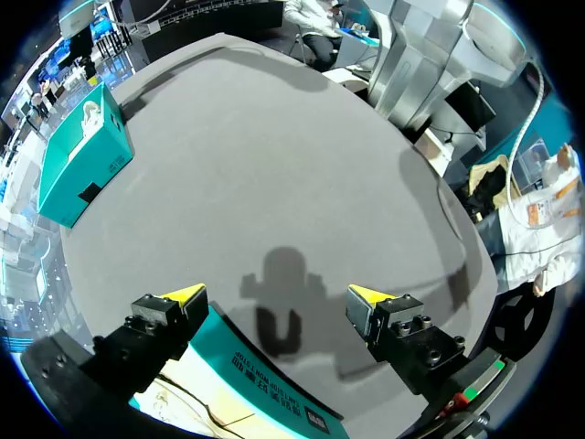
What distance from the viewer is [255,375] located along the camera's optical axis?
196 millimetres

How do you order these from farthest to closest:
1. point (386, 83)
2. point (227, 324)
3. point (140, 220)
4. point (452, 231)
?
point (386, 83) > point (452, 231) > point (140, 220) > point (227, 324)

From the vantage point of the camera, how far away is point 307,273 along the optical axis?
0.314m

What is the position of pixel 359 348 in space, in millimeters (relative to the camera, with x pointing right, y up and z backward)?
(134, -237, -276)

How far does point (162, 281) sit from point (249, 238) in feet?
0.610

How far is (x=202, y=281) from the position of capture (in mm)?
295

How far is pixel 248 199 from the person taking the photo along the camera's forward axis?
34.6 cm

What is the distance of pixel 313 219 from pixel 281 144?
0.172m

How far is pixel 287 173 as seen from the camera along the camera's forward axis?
1.207 feet

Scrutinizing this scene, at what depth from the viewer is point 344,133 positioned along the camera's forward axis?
413 millimetres

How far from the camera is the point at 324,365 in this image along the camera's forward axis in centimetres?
26.4

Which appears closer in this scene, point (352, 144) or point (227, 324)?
point (227, 324)

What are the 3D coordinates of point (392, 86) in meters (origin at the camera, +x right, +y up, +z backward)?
(0.421, 0.524, -0.545)

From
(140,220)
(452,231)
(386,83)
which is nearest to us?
(140,220)

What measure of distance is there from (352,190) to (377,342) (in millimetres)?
331

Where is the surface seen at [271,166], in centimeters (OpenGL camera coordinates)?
(-3.0, 10.2, -36.9)

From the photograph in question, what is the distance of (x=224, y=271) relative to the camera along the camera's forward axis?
304 mm

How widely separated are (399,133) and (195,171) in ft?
1.738

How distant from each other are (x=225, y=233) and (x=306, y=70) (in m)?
0.561

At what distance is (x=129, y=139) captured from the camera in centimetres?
37.2

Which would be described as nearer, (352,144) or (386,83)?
(352,144)

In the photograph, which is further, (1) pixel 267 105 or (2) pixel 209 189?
(1) pixel 267 105

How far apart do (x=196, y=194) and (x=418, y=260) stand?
469mm
